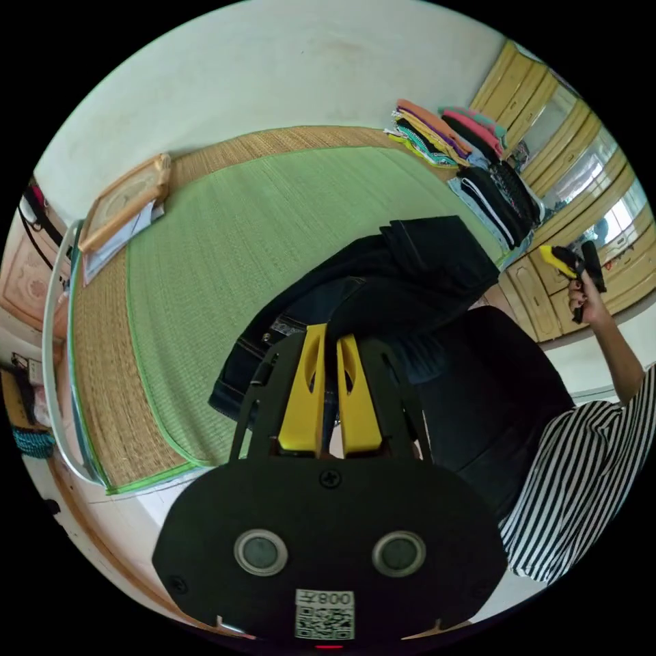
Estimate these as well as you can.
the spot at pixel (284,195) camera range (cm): 42.1
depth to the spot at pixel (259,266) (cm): 35.4
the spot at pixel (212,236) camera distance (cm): 35.6
